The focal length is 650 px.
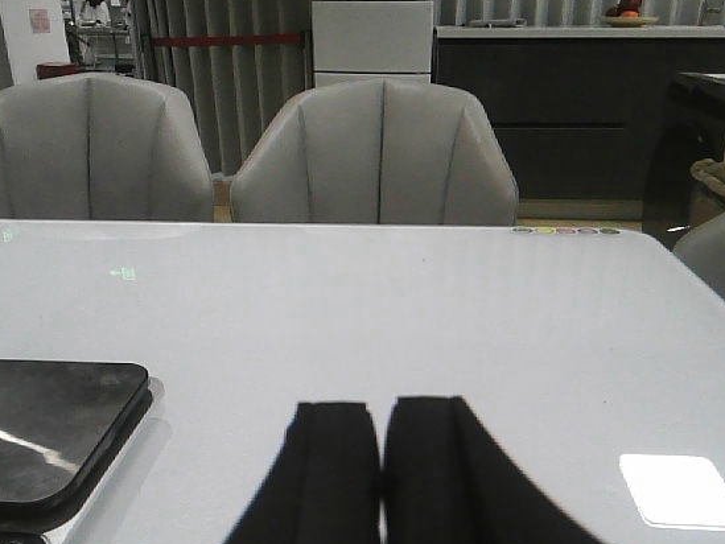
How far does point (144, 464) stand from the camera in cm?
42.2

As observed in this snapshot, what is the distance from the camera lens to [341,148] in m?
1.178

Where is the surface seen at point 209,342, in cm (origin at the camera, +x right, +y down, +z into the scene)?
(-13.6, 6.3, 58.0)

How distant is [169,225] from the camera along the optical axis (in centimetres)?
89.9

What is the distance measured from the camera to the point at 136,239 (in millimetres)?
841

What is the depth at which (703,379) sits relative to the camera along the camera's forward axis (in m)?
0.523

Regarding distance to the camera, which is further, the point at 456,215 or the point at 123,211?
the point at 123,211

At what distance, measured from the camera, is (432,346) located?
0.572m

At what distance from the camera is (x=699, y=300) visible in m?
0.665

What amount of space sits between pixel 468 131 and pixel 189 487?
850 mm

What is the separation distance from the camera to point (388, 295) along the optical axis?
2.216ft

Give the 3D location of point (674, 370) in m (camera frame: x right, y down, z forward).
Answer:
(0.256, 0.081, 0.536)

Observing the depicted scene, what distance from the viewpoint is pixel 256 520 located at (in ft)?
0.269

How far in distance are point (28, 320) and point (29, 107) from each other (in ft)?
2.307

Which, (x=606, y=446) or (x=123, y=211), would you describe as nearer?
(x=606, y=446)

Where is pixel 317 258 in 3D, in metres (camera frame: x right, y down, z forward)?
(-0.054, -0.017, 0.779)

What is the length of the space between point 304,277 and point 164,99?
62.9 cm

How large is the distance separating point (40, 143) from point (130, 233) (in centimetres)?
45.2

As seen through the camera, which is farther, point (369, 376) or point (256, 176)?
point (256, 176)

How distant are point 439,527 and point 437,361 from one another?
1.535 ft

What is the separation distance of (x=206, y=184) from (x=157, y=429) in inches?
27.54

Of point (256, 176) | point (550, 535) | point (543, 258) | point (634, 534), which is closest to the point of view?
point (550, 535)

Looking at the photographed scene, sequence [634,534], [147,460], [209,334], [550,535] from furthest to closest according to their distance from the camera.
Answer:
[209,334], [147,460], [634,534], [550,535]
